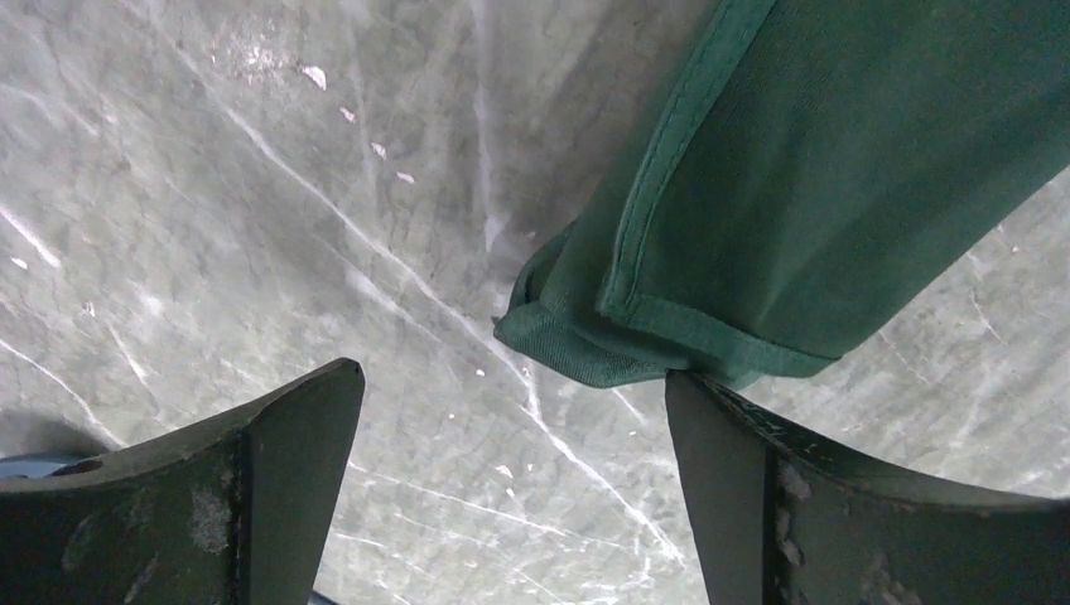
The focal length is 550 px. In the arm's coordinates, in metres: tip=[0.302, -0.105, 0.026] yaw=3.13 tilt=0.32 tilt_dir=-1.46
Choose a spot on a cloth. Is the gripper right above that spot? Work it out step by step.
Cloth: at (852, 129)
Spot straight below the gripper: (516, 330)
Error right in the image: about 0.069 m
Error up in the image: about 0.068 m
Image right, in the arm's axes = (cos(yaw), sin(yaw)) = (cos(3.13), sin(3.13)) = (-1.000, 0.012)
Image up, in the arm's axes = (-sin(yaw), cos(yaw)) = (-0.012, -1.000)
Move = error right * image right + error up * image up = 0.069 * (-1.000, 0.012) + 0.068 * (-0.012, -1.000) = (-0.070, -0.067) m
New position = tip + move = (0.302, -0.105) + (-0.070, -0.067) = (0.232, -0.172) m
Length of the move = sqrt((-0.070)^2 + (-0.067)^2) = 0.097 m
Lined up (within 0.02 m)? 0.097 >= 0.02, so no
